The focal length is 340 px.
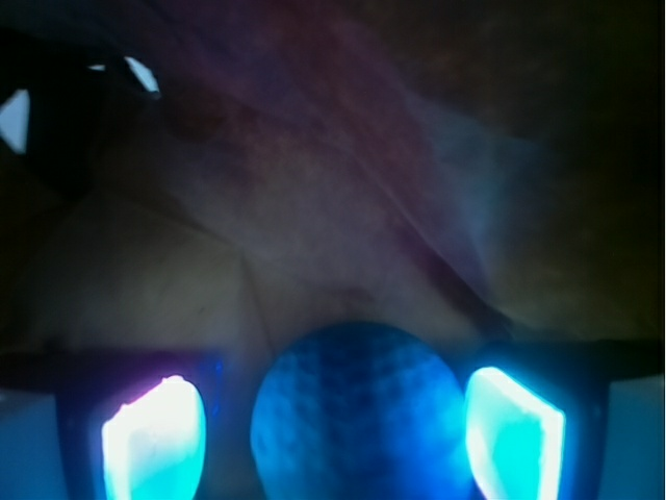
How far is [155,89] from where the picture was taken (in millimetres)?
72

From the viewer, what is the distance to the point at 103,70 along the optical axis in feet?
0.231

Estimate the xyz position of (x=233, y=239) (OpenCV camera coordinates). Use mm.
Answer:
(-21, -4, 86)

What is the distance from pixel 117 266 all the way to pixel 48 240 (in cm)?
1.8

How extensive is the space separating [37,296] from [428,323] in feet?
0.315

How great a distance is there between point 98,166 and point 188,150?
0.075 feet

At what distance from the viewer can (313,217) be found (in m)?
0.084

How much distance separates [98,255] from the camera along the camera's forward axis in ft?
0.262

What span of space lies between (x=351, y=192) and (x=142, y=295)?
55 millimetres

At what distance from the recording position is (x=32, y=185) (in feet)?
0.258

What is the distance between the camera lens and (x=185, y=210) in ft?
0.274

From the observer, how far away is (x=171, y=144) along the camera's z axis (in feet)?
0.251

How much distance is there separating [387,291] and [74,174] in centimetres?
8.3

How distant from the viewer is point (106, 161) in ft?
0.257

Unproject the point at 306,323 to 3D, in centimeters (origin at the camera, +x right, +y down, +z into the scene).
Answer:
(-0.3, 1.8, 8.8)

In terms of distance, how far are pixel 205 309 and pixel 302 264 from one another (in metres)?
0.026

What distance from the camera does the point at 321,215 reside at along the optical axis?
3.31 inches

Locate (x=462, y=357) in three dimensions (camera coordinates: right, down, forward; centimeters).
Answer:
(3.7, 2.6, 8.5)
